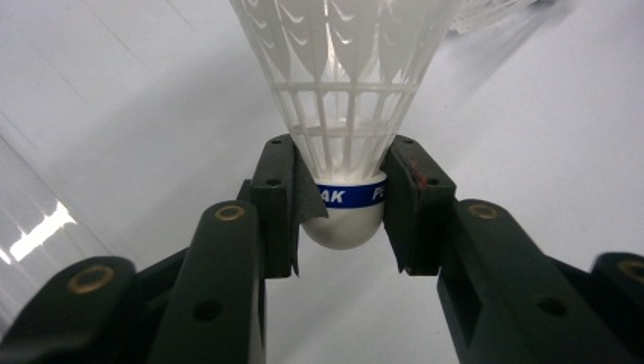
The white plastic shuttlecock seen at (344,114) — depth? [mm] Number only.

85

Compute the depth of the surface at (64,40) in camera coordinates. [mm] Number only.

152

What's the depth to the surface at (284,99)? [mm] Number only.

86

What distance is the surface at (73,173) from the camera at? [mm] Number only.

145

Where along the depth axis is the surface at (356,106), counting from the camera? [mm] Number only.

83

